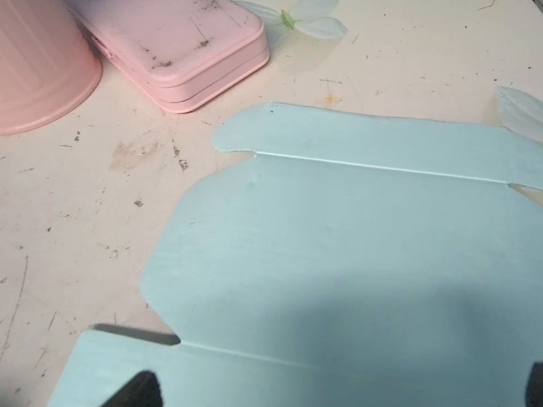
Q: I need the actual distance from the spot at pixel (x=340, y=145) to the spot at pixel (x=495, y=119), not the on-screen one. Measure in mm. Number only.
A: 103
Q: I need the actual distance from the spot at pixel (x=340, y=316) to the spot at pixel (x=185, y=11), not the on-screen one. Measure in mm. Number only.
A: 231
Q: I need the actual distance from the spot at pixel (x=437, y=323) to the spot at pixel (x=16, y=10), not the on-screen one. Measure in mm. Number only.
A: 279
Q: Check whether the distance from the camera to the spot at pixel (x=340, y=316) exceeds 100 mm.
A: yes
